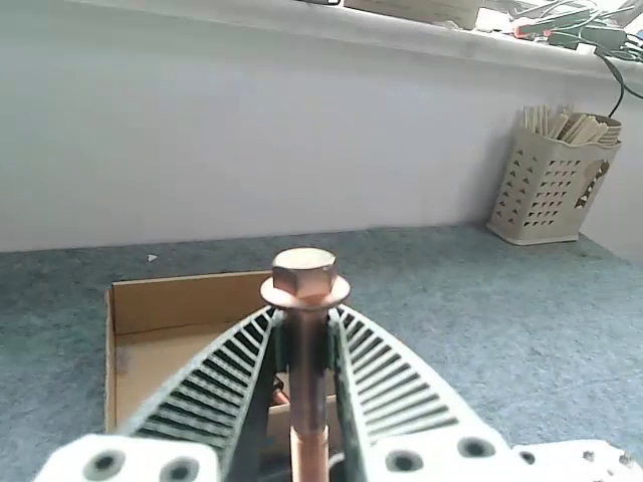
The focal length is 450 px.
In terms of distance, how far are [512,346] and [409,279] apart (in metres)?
0.131

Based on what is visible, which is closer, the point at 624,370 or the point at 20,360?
the point at 20,360

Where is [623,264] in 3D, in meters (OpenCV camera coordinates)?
(0.438, 0.033, 0.660)

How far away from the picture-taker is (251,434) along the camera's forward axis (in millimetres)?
88

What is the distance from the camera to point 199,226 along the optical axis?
0.523 meters

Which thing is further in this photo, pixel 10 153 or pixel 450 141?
pixel 450 141

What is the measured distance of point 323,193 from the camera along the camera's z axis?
565 mm

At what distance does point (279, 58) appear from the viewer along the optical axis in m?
0.458

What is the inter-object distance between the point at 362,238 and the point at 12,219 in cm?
38.8

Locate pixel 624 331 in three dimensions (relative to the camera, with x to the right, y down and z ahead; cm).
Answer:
(33.7, 10.0, 50.5)

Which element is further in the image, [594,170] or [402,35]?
[594,170]

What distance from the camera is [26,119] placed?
0.405 meters

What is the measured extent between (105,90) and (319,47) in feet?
0.693

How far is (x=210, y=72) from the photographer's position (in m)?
0.441

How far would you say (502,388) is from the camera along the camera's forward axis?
396mm

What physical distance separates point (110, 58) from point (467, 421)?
0.434m

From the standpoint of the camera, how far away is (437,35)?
48.3 cm

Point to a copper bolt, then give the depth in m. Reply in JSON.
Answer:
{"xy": [303, 342], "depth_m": 0.109}

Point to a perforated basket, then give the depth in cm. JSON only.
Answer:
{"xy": [553, 181], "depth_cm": 61.2}
